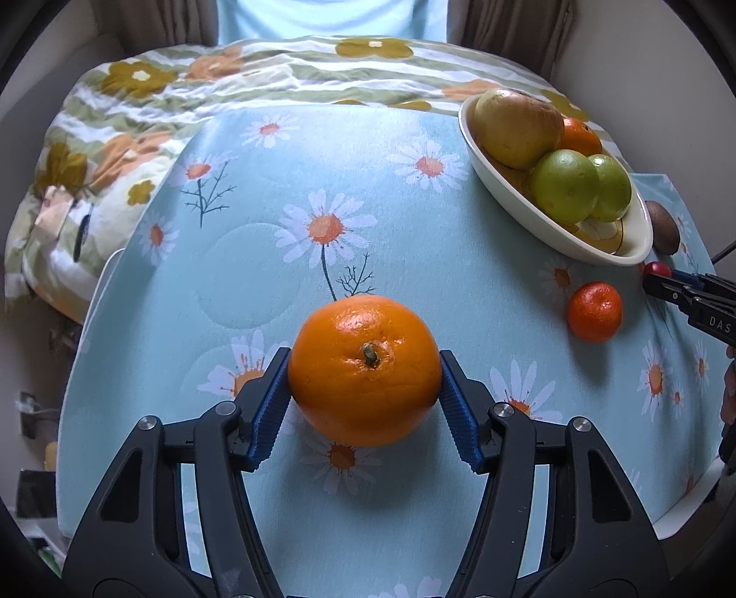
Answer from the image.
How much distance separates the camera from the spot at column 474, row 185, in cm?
19.3 cm
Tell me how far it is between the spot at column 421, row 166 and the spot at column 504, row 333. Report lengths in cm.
13.4 cm
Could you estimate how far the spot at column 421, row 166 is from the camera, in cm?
20.0 cm
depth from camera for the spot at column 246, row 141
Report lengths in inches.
8.3 in
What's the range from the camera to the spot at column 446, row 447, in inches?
4.5 in
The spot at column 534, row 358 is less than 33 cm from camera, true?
yes
